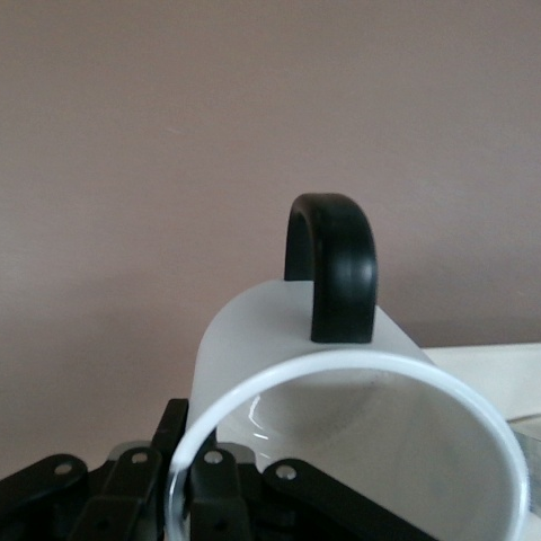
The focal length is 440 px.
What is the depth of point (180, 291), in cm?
37.0
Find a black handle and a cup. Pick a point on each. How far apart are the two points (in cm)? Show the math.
Black handle: pixel (335, 265), depth ≈ 11.0 cm
Cup: pixel (360, 395), depth ≈ 19.0 cm
Gap in the image plane ≈ 6.4 cm
Depth gap = 19.0 - 11.0 = 8.0 cm
Straight-line distance = √(gap in the image plane² + depth gap²) = √(6.4² + 8.0²) = 10.2 cm
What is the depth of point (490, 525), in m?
0.122
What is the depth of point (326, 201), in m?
0.122
